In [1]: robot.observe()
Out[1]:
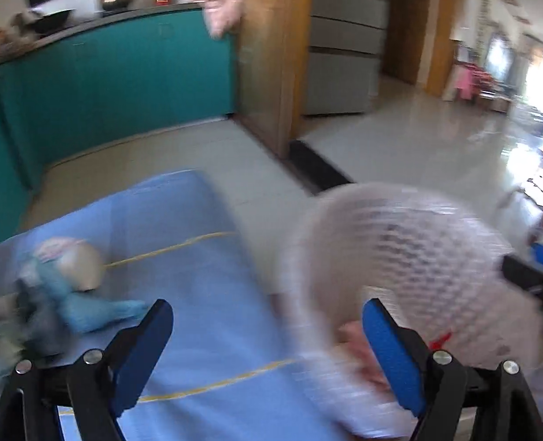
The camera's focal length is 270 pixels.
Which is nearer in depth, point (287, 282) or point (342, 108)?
point (287, 282)
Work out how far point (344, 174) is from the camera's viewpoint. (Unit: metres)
1.23
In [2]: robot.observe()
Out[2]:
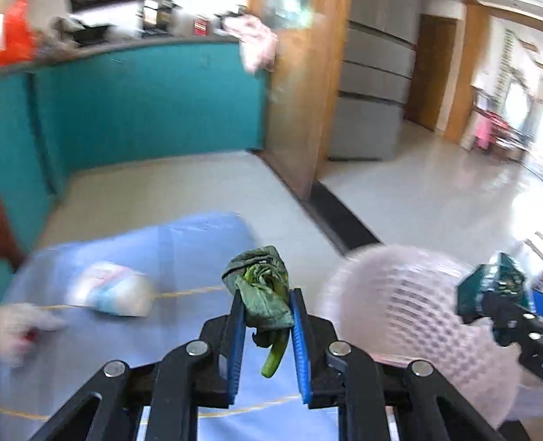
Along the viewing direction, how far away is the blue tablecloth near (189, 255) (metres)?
0.36
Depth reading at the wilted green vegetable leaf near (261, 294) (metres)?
0.11
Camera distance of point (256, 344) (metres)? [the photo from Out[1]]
0.20
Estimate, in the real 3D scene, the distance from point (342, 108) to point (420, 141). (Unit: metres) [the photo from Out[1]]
0.61
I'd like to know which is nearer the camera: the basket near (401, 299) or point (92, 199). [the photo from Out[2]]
basket near (401, 299)
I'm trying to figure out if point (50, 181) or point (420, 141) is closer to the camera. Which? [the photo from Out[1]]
point (50, 181)
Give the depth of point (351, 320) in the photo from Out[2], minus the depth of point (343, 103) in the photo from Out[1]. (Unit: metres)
-1.46
